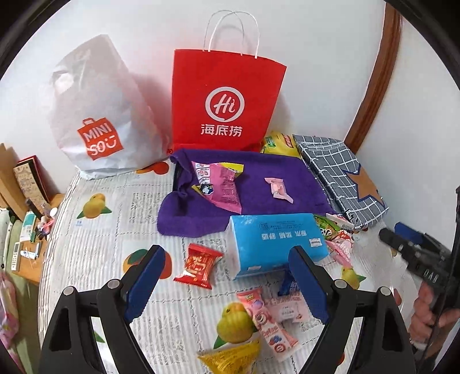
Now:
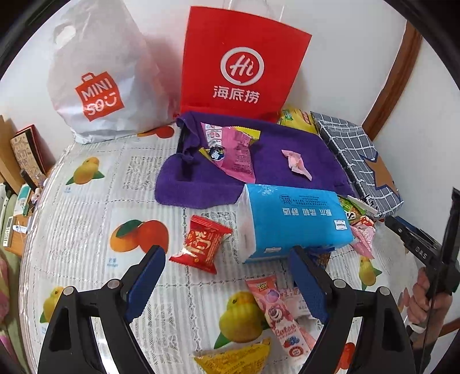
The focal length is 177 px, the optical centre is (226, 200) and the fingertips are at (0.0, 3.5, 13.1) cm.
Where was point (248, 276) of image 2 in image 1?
[238, 290]
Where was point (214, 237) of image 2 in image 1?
[208, 260]
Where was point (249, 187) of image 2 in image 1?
[234, 219]
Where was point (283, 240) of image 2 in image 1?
[262, 260]
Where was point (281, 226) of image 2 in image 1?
[260, 249]
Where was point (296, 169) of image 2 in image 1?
[278, 195]
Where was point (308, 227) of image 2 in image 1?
[284, 248]
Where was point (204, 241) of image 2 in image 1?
[200, 264]
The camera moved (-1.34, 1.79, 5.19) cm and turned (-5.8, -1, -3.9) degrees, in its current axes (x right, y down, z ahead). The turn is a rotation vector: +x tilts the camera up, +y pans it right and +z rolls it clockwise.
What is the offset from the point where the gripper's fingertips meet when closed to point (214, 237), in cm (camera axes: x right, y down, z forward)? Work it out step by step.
In image 1: (208, 260)
Lens distortion: small
Without the rotation = (208, 260) rotated by (5.8, 1, 3.9) degrees = (208, 239)
Parallax in x = 208 − 214 = -6 px, too small to triangulate
Depth ≈ 20.5 cm
Right of the camera ≈ -1.5 cm
Down from the camera ≈ 4.4 cm
From the fingertips = (right, down, depth) − fingertips = (-1.5, 4.4, 20.5) − (0.0, 3.5, 13.1) = (-1.5, 0.9, 7.4) cm
Between the fingers? no
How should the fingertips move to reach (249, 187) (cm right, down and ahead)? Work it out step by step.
In image 1: (234, 219)
Lens distortion: small
Without the rotation = (234, 219) rotated by (5.8, 1, 3.9) degrees = (236, 202)
Parallax in y = 202 − 187 = 15 px
Pixels from centre = 202 − 200 = 2 px
Depth = (focal length × move down − pixels from centre × move ahead) / parallax = (177 × 1.79 − 2 × 5.19) / 15 = (316.83 − 10.38) / 15 = 306.45 / 15 = 20.4 cm
Right of the camera = (x − centre x) × depth / focal length = (249 − 226) × 20.4 / 177 = 2.7 cm
Down from the camera = (y − centre y) × depth / focal length = (187 − 200) × 20.4 / 177 = -1.5 cm
From the fingertips = (right, down, depth) − fingertips = (2.7, -1.5, 20.4) − (0.0, 3.5, 13.1) = (2.7, -5.0, 7.3) cm
Between the fingers? no
